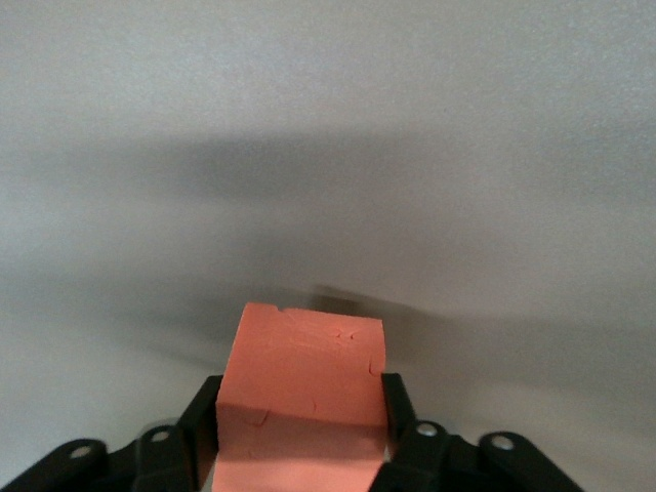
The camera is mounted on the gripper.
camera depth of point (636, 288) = 17.1 cm.
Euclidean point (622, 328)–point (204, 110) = 22.6 cm.
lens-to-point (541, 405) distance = 20.0 cm.
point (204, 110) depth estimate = 20.4 cm.
